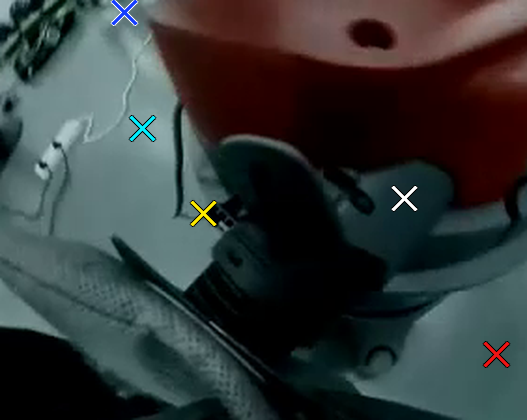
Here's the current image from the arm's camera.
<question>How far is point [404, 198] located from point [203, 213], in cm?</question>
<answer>roughly 55.1 centimetres</answer>
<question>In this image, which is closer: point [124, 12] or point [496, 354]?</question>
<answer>point [496, 354]</answer>
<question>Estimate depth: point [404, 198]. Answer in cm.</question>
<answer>roughly 11.3 centimetres</answer>
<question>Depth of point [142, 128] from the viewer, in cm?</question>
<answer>roughly 83.7 centimetres</answer>
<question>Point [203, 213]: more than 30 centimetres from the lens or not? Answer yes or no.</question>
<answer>yes</answer>
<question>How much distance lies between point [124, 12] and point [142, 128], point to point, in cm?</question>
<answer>roughly 125.9 centimetres</answer>
